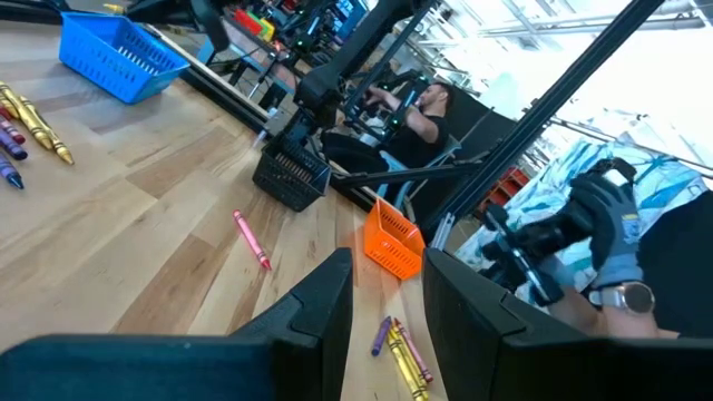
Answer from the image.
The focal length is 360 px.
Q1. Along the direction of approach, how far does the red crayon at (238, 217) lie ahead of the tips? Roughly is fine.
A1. It's 12 inches.

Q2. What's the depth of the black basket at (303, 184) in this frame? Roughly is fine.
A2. Around 21 inches.

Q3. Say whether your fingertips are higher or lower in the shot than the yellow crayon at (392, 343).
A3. The fingertips are higher in the shot.

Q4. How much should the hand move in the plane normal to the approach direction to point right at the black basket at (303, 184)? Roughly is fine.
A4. To center the black basket at (303, 184) on the tool axis, the gripper moves 4 inches left and 4 inches down.

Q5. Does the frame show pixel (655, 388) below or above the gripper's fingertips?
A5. In the frame, pixel (655, 388) is below the gripper's fingertips.

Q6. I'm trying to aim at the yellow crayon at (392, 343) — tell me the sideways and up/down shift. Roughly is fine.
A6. Shift 1 inch to the right and 10 inches down.

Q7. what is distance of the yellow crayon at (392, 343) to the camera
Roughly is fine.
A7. Estimated at 18 inches.

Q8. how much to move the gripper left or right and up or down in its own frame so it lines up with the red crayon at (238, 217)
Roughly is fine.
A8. The sideways and vertical offset from the gripper's axis to the red crayon at (238, 217) is 6 inches left and 4 inches down.

